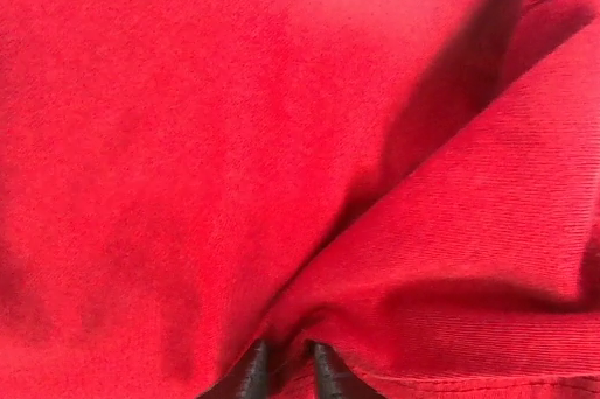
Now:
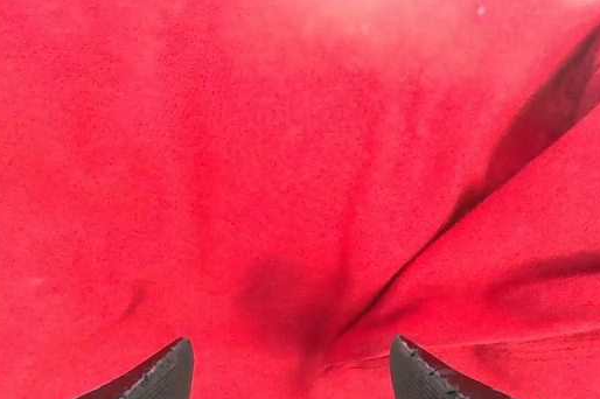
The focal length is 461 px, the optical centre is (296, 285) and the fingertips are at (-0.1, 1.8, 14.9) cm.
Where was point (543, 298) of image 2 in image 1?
[444, 330]
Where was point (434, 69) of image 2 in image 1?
[303, 16]
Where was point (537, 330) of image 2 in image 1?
[435, 370]
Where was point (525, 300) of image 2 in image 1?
[423, 332]
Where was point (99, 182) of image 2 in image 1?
out of view
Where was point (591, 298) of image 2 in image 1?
[494, 340]
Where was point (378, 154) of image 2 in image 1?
[231, 146]
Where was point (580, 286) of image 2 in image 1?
[484, 322]
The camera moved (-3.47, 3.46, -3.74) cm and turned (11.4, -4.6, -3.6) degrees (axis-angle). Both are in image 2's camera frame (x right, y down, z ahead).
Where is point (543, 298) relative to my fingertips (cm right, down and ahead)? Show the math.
Match in image 1: (444, 330)
Lens distortion: small
With the camera's turn undone = (444, 330) rotated by (-11.4, 4.6, 3.6) degrees = (487, 440)
Disparity in y = 440 - 298 = 142 px
Pixels from centre = 440 - 285 = 155 px
Depth = (focal length · move down - pixels from centre · move ahead) / disparity = (461 · 3.46 - 155 · (-3.74)) / 142 = (1595.06 - (-579.7)) / 142 = 2174.76 / 142 = 15.3 cm
Right of the camera = (x - centre x) · depth / focal length = (543 - 296) · 15.3 / 461 = 8.2 cm
Down from the camera = (y - centre y) · depth / focal length = (298 - 285) · 15.3 / 461 = 0.4 cm
Offset = (right, down, depth) - fingertips = (8.2, 0.4, 15.3) - (-0.1, 1.8, 14.9) = (8.3, -1.4, 0.4) cm
Between the fingers? no
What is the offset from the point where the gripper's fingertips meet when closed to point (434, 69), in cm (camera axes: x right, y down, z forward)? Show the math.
Match in image 1: (303, 16)
Lens distortion: small
With the camera's turn undone = (303, 16) rotated by (-11.4, 4.6, 3.6) degrees = (351, 128)
Disparity in x = 351 - 434 = -83 px
Pixels from centre = 351 - 296 = 55 px
Depth = (focal length · move right - pixels from centre · move ahead) / disparity = (461 · (-3.47) - 55 · (-3.74)) / (-83) = (-1599.67 - (-205.7)) / (-83) = -1393.97 / (-83) = 16.8 cm
Right of the camera = (x - centre x) · depth / focal length = (434 - 296) · 16.8 / 461 = 5.0 cm
Down from the camera = (y - centre y) · depth / focal length = (69 - 285) · 16.8 / 461 = -7.9 cm
Offset = (right, down, depth) - fingertips = (5.0, -7.9, 16.8) - (-0.1, 1.8, 14.9) = (5.1, -9.7, 1.9) cm
Between the fingers? no
